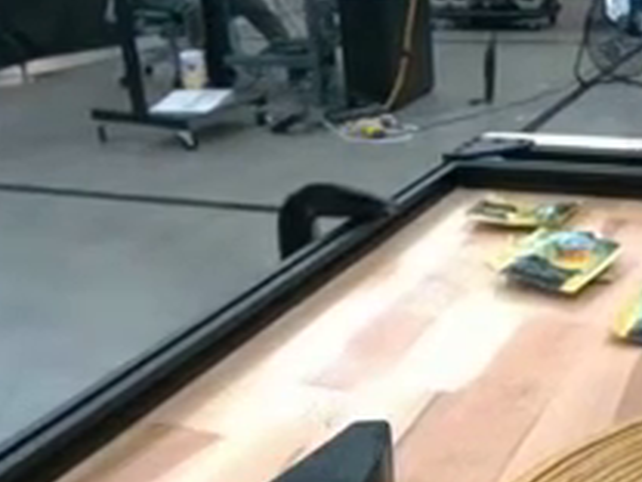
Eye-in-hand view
<question>Let me know the depth of the surface at (171, 446). Report lengths in m.</question>
<answer>0.45 m</answer>
<question>Judge whether the surface at (304, 131) lies more than 8.1 m away from the camera. Reply YES or NO.</question>
<answer>NO</answer>
<question>Camera distance of the surface at (529, 32) (m)?</question>
<answer>4.43 m</answer>
<question>Please tell me the depth of the surface at (297, 137) as seen from the camera. Report lengths in m.</question>
<answer>3.54 m</answer>
<question>Looking at this photo, what's the depth of the surface at (270, 418) (m)?</question>
<answer>0.46 m</answer>
<question>The surface at (1, 359) — depth (m)?</question>
<answer>2.32 m</answer>
<question>Work out how far the surface at (461, 310) is from the camera's viewpoint. Report lengths in m.</question>
<answer>0.54 m</answer>
